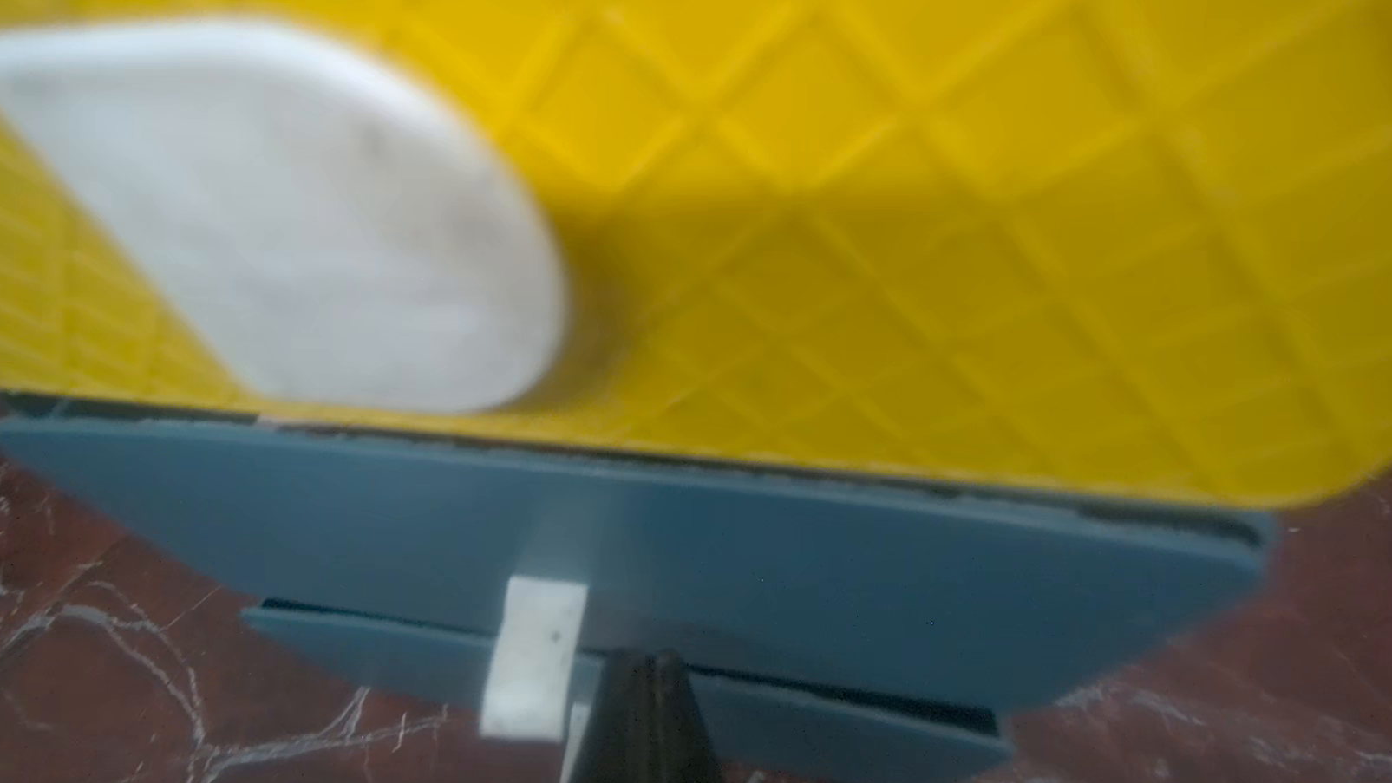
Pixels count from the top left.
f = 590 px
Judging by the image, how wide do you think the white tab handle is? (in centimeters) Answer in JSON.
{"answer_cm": 1.3}
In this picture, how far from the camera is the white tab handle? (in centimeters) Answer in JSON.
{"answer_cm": 9.3}
